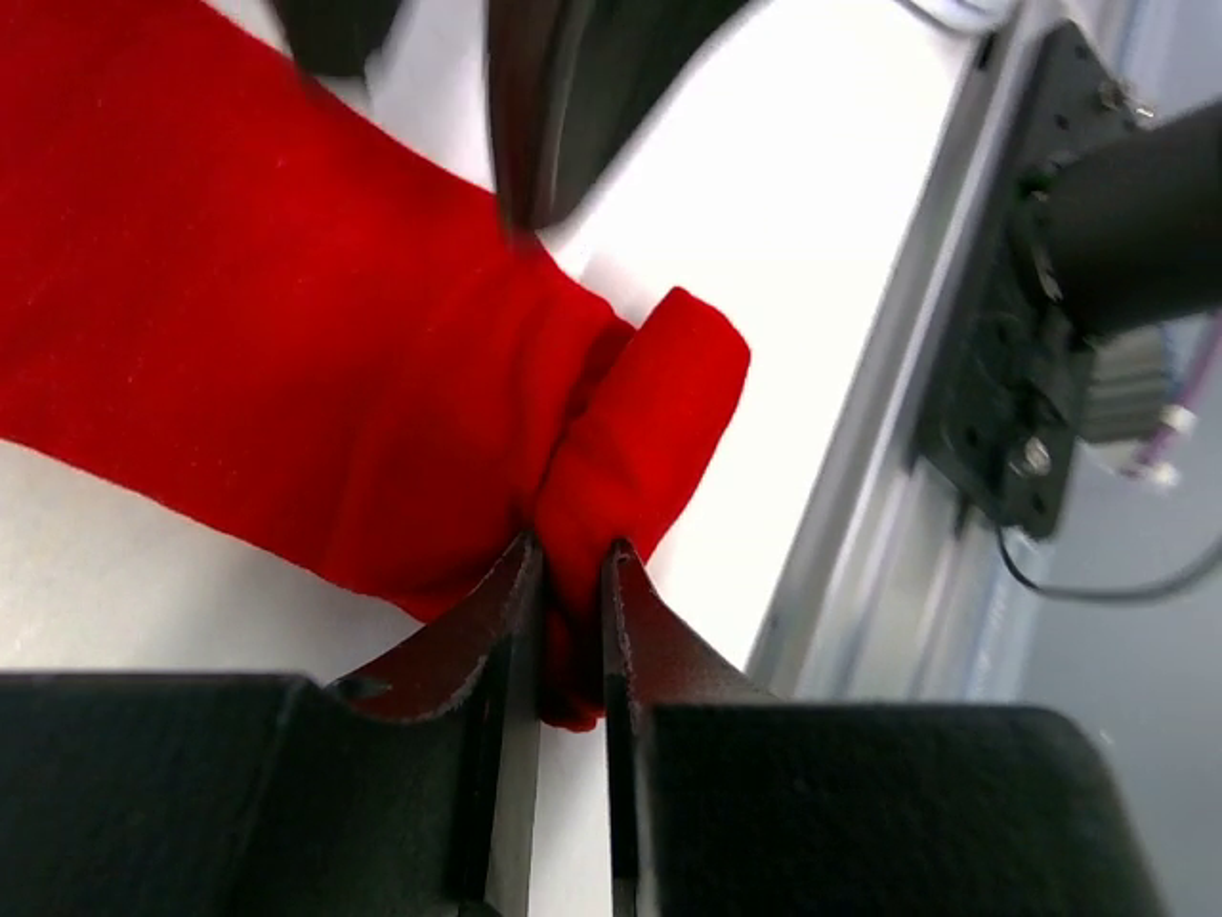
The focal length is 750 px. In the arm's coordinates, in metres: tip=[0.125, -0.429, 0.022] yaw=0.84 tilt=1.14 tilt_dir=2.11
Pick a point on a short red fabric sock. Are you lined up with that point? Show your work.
Short red fabric sock: pixel (273, 325)
Where the gripper would land, going straight down: (578, 552)
Offset right in the picture: about -0.059 m
Offset up in the picture: about 0.037 m
Picture right, in the arm's axes = (cos(yaw), sin(yaw)) = (cos(0.84), sin(0.84)) = (0.667, 0.745)
Picture up, in the arm's axes = (-sin(yaw), cos(yaw)) = (-0.745, 0.667)
Move = offset right * picture right + offset up * picture up = -0.059 * (0.667, 0.745) + 0.037 * (-0.745, 0.667) = (-0.067, -0.019) m
Target = tip + move = (0.125, -0.429) + (-0.067, -0.019) = (0.058, -0.448) m
Length of the move = sqrt((-0.067)^2 + (-0.019)^2) = 0.070 m
Lined up (within 0.02 m)? 0.070 >= 0.02, so no
